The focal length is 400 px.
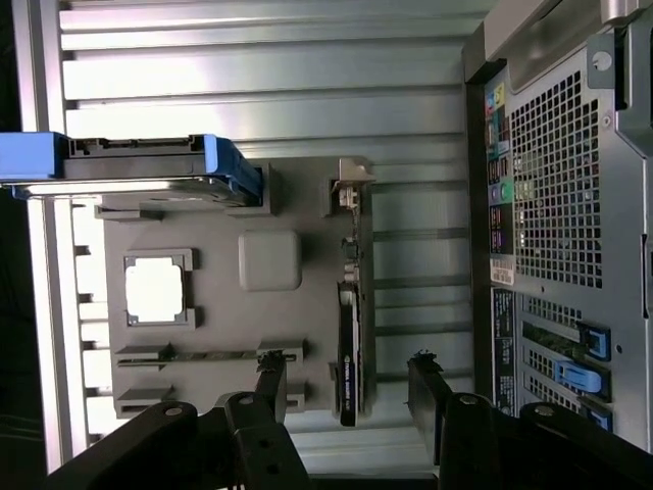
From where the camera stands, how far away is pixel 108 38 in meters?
0.33

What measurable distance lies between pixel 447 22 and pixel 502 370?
286 millimetres

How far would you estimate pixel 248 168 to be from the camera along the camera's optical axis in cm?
23.5

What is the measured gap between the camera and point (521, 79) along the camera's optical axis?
0.865 feet

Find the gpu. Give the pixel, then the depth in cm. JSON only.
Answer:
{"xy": [346, 352], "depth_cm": 25.7}

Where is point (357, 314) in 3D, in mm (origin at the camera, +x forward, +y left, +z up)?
(254, -20, -41)

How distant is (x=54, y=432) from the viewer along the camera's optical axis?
338 mm

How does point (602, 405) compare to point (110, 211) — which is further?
point (110, 211)

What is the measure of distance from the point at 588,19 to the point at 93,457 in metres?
0.26

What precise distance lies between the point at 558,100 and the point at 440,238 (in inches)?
5.36

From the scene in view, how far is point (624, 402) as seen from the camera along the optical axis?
0.18 meters

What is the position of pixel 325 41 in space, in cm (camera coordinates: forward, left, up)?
(32.6, 0.0, 17.1)

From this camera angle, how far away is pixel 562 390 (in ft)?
0.82

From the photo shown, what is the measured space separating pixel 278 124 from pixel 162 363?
20.9 cm

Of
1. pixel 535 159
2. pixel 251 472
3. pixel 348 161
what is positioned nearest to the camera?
pixel 251 472

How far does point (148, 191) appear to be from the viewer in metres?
0.18

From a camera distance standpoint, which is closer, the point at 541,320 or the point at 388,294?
the point at 541,320

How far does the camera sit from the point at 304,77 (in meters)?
0.33
